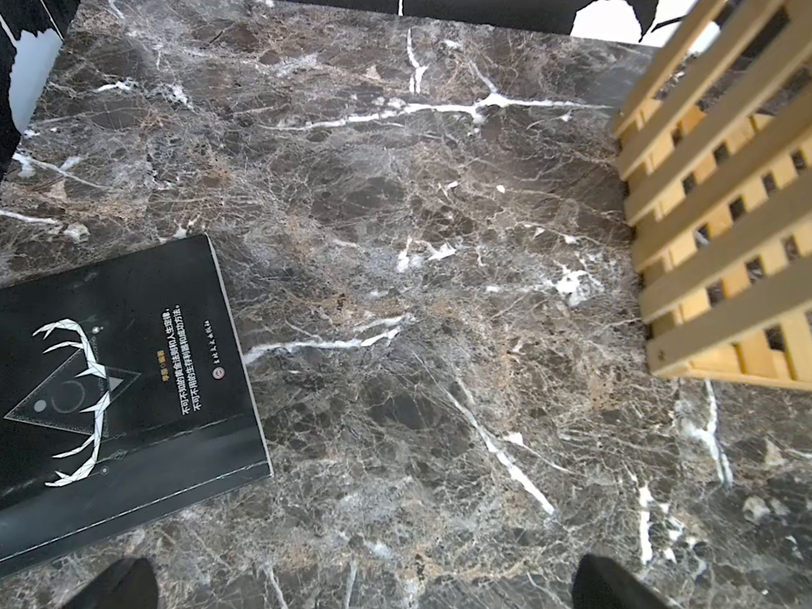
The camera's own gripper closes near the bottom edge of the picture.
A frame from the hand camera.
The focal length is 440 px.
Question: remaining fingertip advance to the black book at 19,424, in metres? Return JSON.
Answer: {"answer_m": 0.123}

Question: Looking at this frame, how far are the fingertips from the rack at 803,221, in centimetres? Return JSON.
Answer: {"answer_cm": 24.4}

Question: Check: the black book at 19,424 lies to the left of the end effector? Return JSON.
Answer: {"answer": true}

